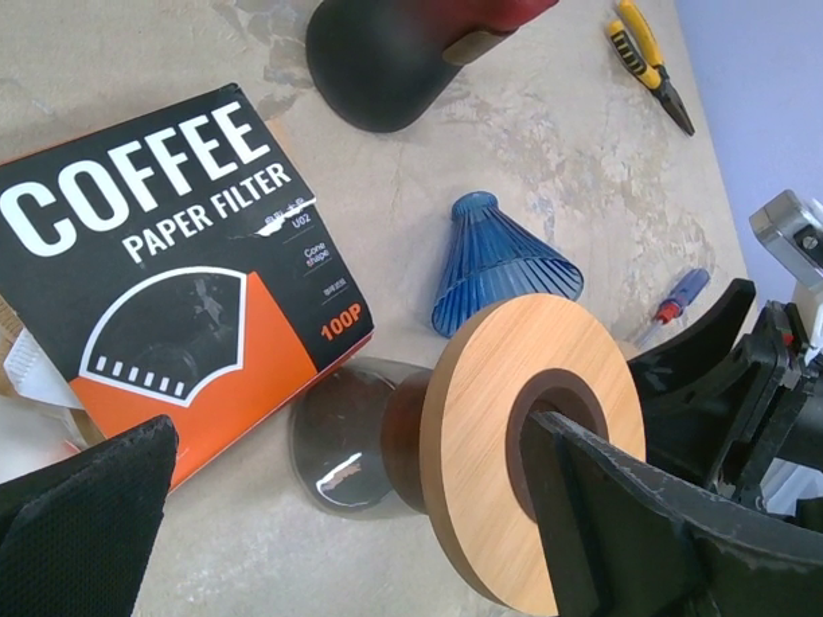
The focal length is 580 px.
The real width of the orange-and-black coffee filter box is roughly 12.7 centimetres.
From where the picture was taken, the round wooden collar is about 21.5 centimetres away.
